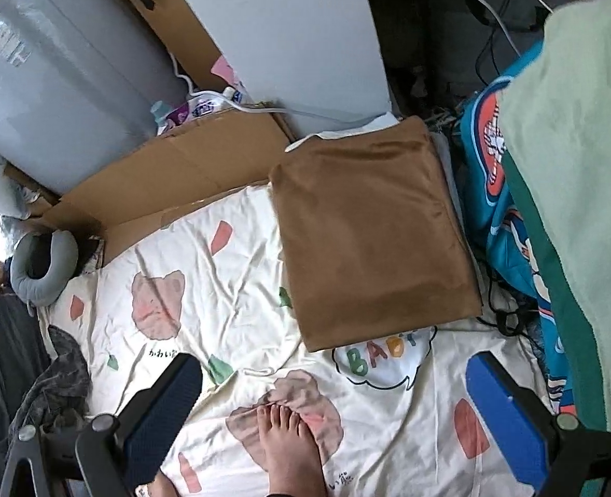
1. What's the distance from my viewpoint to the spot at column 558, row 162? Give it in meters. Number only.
0.212
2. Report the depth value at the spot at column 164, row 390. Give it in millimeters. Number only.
86
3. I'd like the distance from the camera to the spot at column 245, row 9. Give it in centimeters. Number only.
36.7
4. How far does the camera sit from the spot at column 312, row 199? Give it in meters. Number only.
0.513
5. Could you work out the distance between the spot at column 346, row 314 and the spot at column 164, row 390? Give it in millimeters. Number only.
388
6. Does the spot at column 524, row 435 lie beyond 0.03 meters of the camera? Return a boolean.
True
